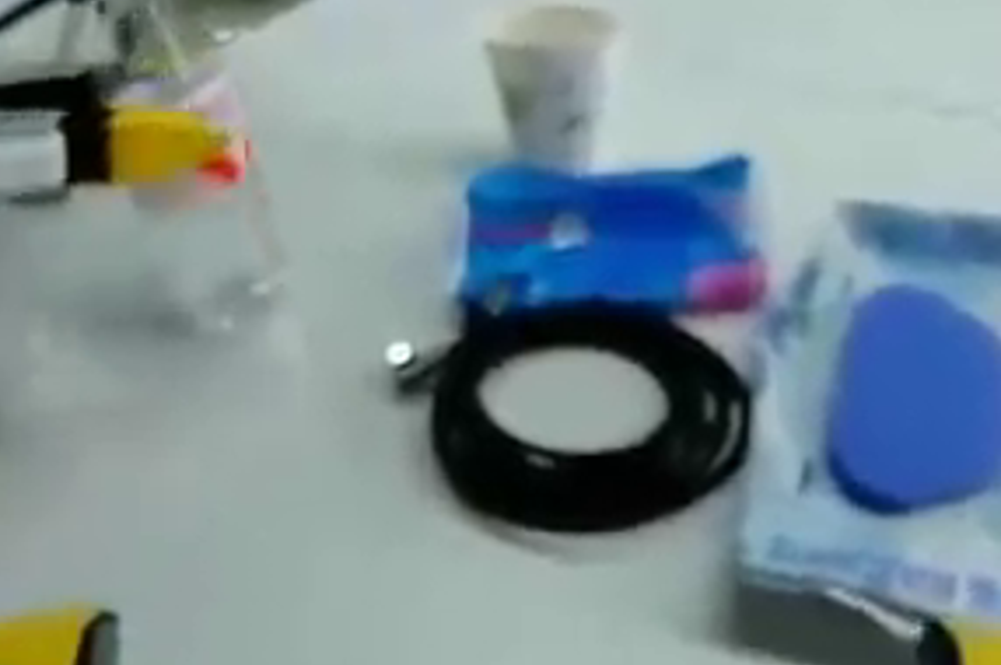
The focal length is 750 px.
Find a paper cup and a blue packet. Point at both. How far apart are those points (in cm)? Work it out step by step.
Paper cup: pixel (551, 82), depth ≈ 35.4 cm
Blue packet: pixel (610, 232), depth ≈ 32.6 cm
Offset in the image plane ≈ 8.1 cm
Depth offset = 35.4 - 32.6 = 2.8 cm
Straight-line distance = √(offset in the image plane² + depth offset²) = √(8.1² + 2.8²) = 8.6 cm
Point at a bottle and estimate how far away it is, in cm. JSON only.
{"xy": [201, 222], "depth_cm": 30.1}
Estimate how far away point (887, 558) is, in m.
0.18
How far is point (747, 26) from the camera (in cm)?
56.9
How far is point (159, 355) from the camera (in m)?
0.32
